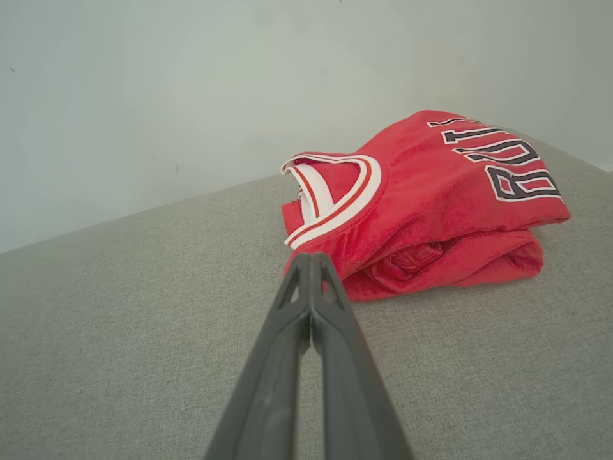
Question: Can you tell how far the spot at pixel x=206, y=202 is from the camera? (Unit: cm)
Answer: 42.9

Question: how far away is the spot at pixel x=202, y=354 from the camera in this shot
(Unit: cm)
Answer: 23.1

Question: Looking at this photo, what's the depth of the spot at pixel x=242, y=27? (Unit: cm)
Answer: 51.7

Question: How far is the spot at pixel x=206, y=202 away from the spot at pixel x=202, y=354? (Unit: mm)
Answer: 243

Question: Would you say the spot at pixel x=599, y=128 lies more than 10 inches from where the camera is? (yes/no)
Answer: yes

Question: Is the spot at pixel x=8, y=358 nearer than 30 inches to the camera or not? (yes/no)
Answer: yes

